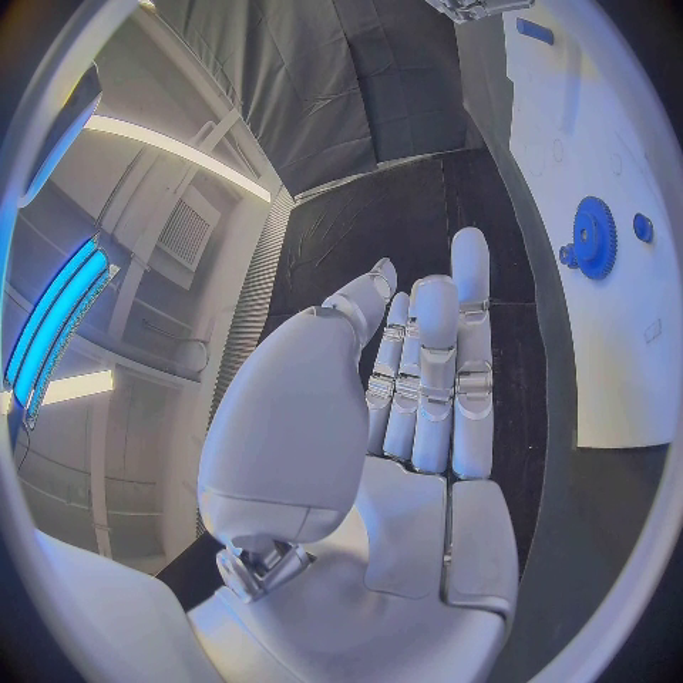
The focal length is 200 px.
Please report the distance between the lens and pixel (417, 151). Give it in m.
I'd say 0.915 m.
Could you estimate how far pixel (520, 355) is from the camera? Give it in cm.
It's about 51.5 cm away.
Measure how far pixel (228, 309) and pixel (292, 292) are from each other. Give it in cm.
I get 66.5 cm.
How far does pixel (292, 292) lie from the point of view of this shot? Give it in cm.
I'd say 103.6 cm.
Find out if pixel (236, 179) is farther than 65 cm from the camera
yes
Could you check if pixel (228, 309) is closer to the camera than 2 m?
yes
